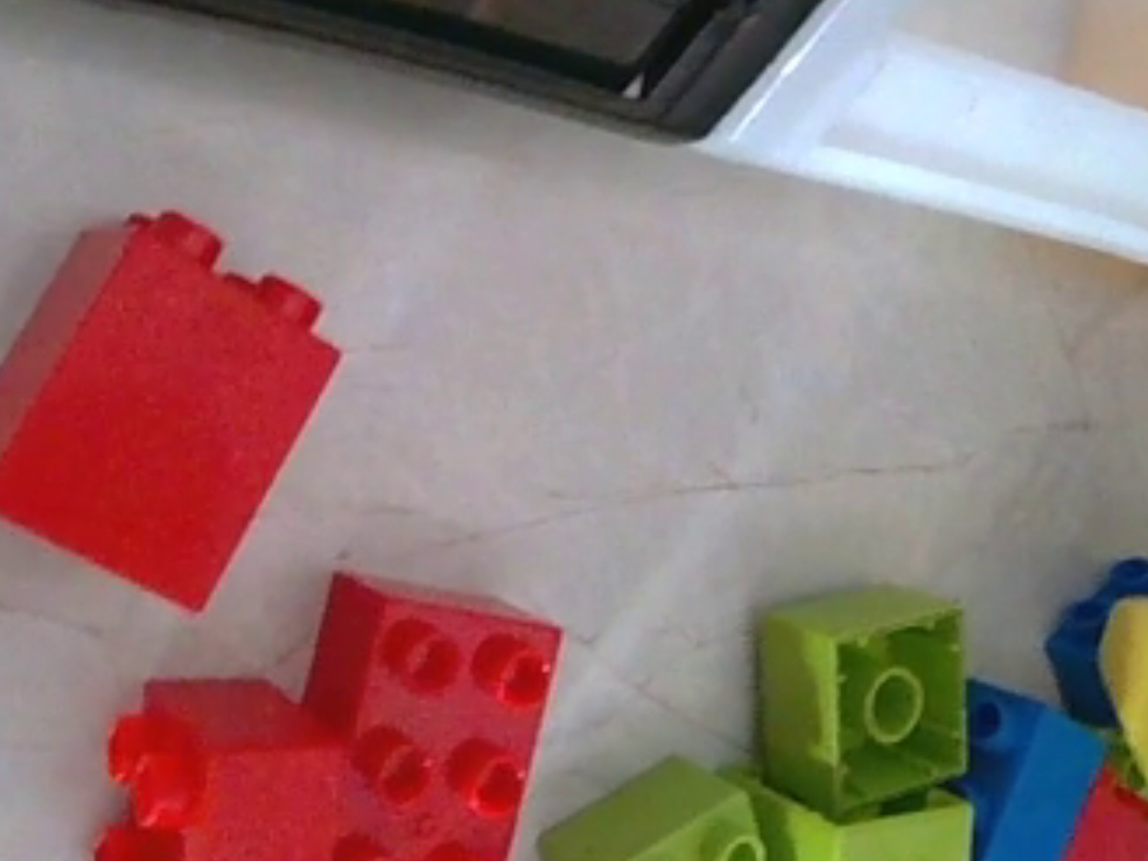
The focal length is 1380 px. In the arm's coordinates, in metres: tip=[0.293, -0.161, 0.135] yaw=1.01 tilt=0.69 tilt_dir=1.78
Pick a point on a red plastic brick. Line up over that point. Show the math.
Red plastic brick: pixel (131, 432)
Where the gripper would land: (116, 585)
Error right in the picture ≈ 0.002 m
Error up in the picture ≈ 0.018 m
Picture right, in the arm's axes = (cos(yaw), sin(yaw)) = (cos(1.01), sin(1.01)) = (0.532, 0.847)
Picture up, in the arm's axes = (-sin(yaw), cos(yaw)) = (-0.847, 0.532)
Move = error right * picture right + error up * picture up = 0.002 * (0.532, 0.847) + 0.018 * (-0.847, 0.532) = (-0.014, 0.011) m
Target = tip + move = (0.293, -0.161) + (-0.014, 0.011) = (0.279, -0.150) m
Length of the move = sqrt((-0.014)^2 + 0.011^2) = 0.018 m
Lined up already (within 0.02 m)? 0.018 < 0.02, so yes
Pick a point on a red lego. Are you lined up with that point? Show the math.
Red lego: pixel (218, 859)
Where the gripper would land: (116, 585)
Error right in the picture ≈ 0.013 m
Error up in the picture ≈ -0.037 m
Picture right, in the arm's axes = (cos(yaw), sin(yaw)) = (cos(1.01), sin(1.01)) = (0.532, 0.847)
Picture up, in the arm's axes = (-sin(yaw), cos(yaw)) = (-0.847, 0.532)
Move = error right * picture right + error up * picture up = 0.013 * (0.532, 0.847) + (-0.037) * (-0.847, 0.532) = (0.038, -0.009) m
Target = tip + move = (0.293, -0.161) + (0.038, -0.009) = (0.331, -0.170) m
Length of the move = sqrt(0.038^2 + (-0.009)^2) = 0.039 m
Lined up (within 0.02 m)? 0.039 >= 0.02, so no
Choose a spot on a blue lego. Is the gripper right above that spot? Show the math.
Blue lego: pixel (1034, 764)
Where the gripper would land: (116, 585)
Error right in the picture ≈ 0.163 m
Error up in the picture ≈ -0.051 m
Picture right, in the arm's axes = (cos(yaw), sin(yaw)) = (cos(1.01), sin(1.01)) = (0.532, 0.847)
Picture up, in the arm's axes = (-sin(yaw), cos(yaw)) = (-0.847, 0.532)
Move = error right * picture right + error up * picture up = 0.163 * (0.532, 0.847) + (-0.051) * (-0.847, 0.532) = (0.130, 0.111) m
Target = tip + move = (0.293, -0.161) + (0.130, 0.111) = (0.423, -0.050) m
Length of the move = sqrt(0.130^2 + 0.111^2) = 0.171 m
Lined up (within 0.02 m)? 0.171 >= 0.02, so no
